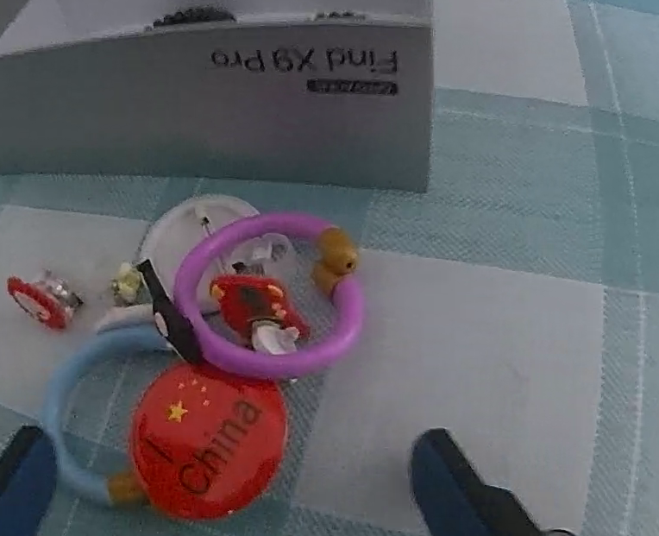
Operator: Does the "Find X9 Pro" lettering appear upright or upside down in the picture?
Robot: Upside down
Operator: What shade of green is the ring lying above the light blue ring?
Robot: It isn't green; it's purple
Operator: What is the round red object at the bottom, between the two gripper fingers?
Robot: A badge reading "China"
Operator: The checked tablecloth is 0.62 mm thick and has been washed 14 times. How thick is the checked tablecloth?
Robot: The checked tablecloth is 0.62 mm thick.
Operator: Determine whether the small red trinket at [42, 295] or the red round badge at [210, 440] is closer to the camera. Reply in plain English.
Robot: I'd say the red round badge.
